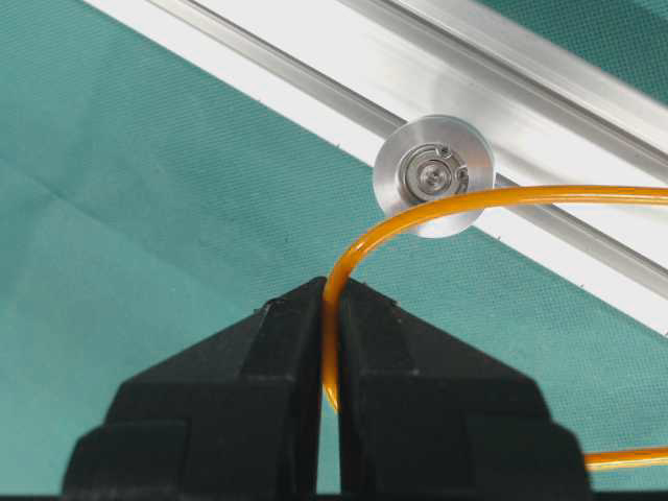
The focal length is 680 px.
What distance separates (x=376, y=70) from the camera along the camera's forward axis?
0.760 feet

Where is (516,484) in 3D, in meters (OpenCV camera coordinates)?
(0.019, 0.022, 0.068)

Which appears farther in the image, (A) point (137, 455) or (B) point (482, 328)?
(B) point (482, 328)

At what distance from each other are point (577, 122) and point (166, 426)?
19.1 cm

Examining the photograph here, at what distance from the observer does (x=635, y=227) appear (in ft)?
0.728

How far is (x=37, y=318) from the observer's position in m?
0.342

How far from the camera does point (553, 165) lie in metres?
0.225

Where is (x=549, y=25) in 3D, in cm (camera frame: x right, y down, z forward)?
(7.5, -8.1, 23.2)

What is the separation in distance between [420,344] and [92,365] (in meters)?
0.277

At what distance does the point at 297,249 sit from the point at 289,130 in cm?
4.8

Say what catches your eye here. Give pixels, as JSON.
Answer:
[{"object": "band", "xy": [564, 192]}]

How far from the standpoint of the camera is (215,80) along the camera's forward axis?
0.274m

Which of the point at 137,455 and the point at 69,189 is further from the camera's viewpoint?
the point at 69,189

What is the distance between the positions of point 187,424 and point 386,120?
0.182 metres

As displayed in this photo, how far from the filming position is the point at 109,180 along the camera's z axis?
30.3 centimetres

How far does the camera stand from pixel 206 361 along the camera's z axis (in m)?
0.091

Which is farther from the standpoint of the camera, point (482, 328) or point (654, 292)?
point (482, 328)

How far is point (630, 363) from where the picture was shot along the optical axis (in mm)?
248
